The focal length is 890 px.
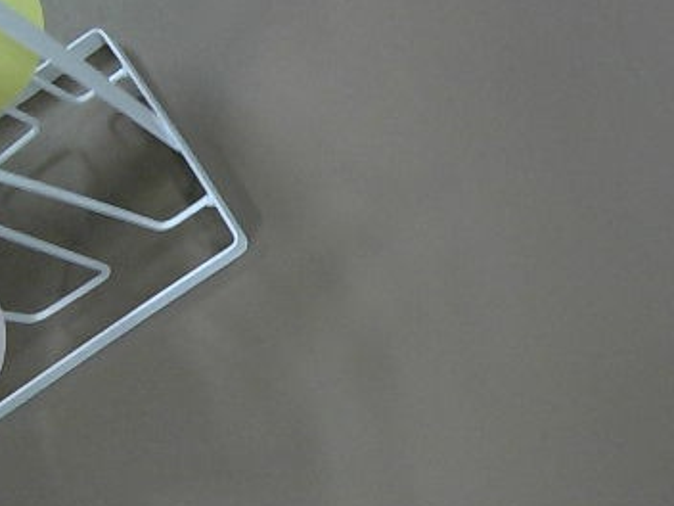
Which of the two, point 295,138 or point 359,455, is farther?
point 295,138

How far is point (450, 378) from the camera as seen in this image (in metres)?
0.389

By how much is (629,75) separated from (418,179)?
0.353 ft

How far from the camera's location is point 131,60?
45.0 cm

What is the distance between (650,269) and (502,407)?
0.088 m

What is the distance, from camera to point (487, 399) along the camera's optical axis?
383 mm

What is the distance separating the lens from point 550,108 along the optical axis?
0.400 meters

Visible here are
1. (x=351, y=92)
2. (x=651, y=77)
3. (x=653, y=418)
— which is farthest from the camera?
(x=351, y=92)

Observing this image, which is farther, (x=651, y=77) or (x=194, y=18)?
(x=194, y=18)

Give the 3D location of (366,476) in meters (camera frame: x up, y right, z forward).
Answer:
(-0.097, 0.013, 0.389)

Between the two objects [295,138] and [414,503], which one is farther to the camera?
[295,138]

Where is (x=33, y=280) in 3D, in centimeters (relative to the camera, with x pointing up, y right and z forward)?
(-1.3, -14.1, 43.9)

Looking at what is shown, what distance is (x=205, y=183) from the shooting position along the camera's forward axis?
41.8 cm

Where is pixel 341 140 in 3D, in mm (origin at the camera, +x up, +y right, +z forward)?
(52, 2, 419)

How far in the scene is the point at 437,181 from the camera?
40.5cm

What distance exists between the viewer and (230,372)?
1.349 ft

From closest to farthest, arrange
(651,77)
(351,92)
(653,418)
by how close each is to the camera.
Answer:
(653,418), (651,77), (351,92)

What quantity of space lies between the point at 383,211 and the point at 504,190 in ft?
0.184

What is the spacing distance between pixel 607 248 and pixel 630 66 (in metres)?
0.086

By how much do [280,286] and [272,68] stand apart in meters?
0.106

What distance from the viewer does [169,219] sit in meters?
0.429

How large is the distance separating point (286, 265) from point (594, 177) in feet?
0.479

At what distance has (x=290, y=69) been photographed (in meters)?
0.431
